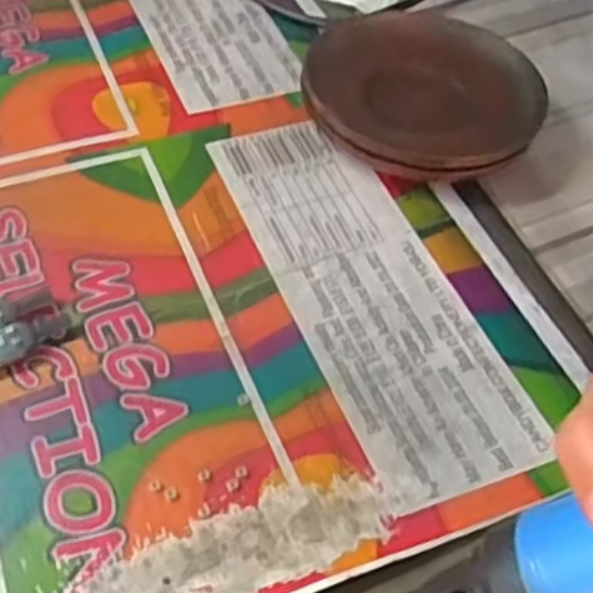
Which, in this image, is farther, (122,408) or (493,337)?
(493,337)

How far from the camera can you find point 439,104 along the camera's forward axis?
16.77 inches

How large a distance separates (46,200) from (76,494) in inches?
5.73

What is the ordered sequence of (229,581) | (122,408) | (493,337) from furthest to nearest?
(493,337) > (122,408) > (229,581)

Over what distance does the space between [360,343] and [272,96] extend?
157 mm

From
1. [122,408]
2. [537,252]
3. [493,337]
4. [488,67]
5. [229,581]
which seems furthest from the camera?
[488,67]

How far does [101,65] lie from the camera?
447mm

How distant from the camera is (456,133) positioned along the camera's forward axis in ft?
1.353

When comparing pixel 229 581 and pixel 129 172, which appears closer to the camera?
pixel 229 581

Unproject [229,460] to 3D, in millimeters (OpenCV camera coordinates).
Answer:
(-24, 60, 309)

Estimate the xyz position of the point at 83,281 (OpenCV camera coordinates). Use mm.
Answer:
(-90, -6, 356)

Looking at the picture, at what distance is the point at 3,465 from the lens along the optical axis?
0.989ft

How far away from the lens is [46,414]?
31.6 centimetres

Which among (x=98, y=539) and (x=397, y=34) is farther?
(x=397, y=34)

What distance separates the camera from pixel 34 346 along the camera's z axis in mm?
332

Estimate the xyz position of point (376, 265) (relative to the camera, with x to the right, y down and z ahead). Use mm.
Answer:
(35, -14, 376)

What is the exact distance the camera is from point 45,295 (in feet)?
1.125

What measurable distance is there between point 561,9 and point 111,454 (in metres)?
0.388

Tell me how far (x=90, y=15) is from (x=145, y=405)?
0.259 metres

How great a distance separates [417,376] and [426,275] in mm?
54

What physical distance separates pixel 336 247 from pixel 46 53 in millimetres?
201

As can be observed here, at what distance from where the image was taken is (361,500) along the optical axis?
0.999 feet

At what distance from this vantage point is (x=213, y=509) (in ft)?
0.975
